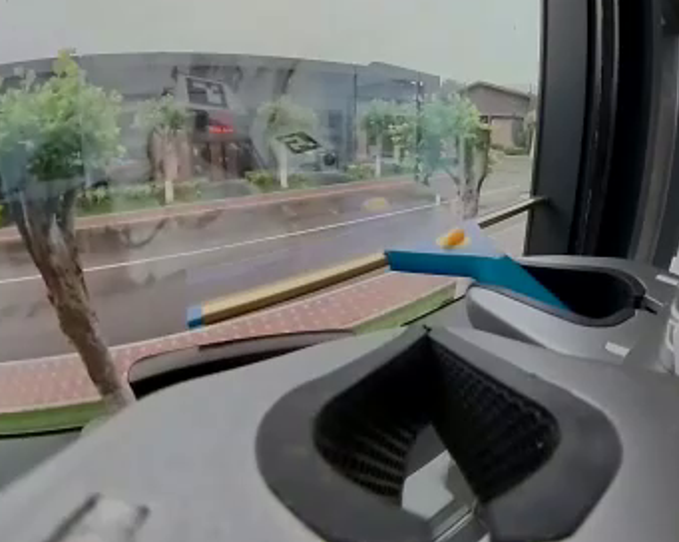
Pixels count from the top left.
the spot at <381, 349> depth (from camera) - 99mm
the spot at <524, 403> camera depth - 66mm
the spot at <383, 355> depth value - 95mm
the spot at <381, 349> / the spot at <417, 262> distance - 109mm
camera-to-spot at <417, 262> distance - 197mm
